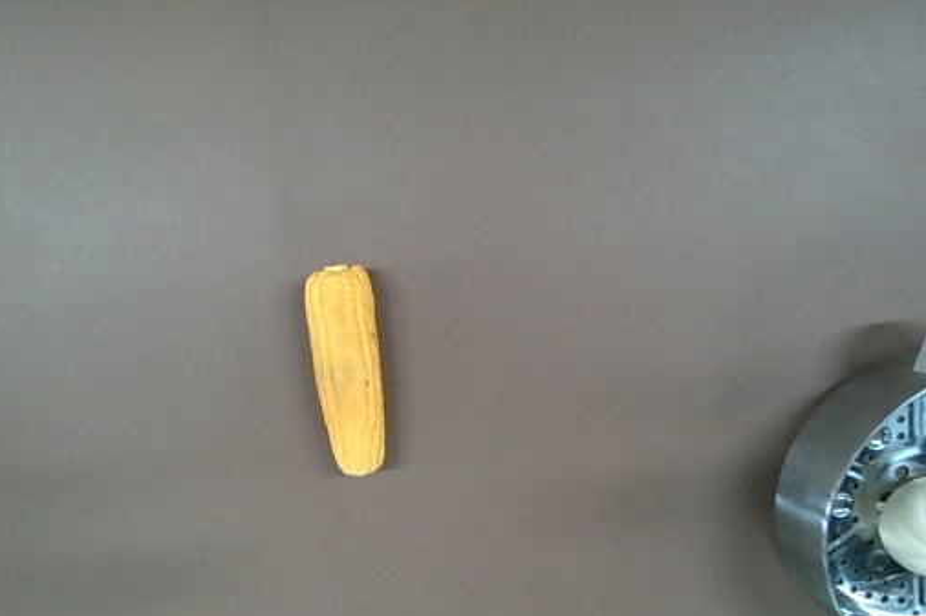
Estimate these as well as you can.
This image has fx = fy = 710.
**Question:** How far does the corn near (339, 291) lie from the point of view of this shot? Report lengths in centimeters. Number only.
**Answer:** 50.0

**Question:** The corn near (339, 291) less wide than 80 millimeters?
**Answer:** yes

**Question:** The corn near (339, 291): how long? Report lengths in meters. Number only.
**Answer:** 0.157

